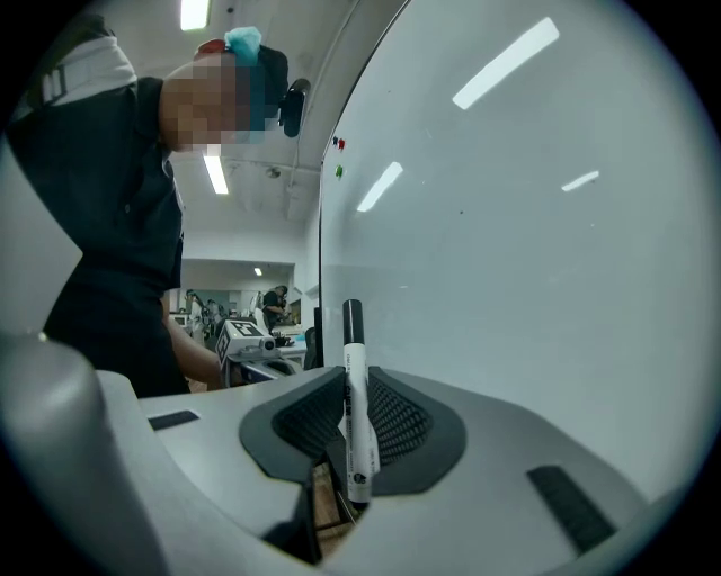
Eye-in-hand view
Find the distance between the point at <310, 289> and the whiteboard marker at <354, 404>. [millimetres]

2640 mm

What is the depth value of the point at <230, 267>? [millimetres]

3546 mm

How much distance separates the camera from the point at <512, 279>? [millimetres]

79 mm

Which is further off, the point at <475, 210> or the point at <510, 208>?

The point at <475, 210>

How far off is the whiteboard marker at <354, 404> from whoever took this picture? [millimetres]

102 mm

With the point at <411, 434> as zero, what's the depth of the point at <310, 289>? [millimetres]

2558 mm

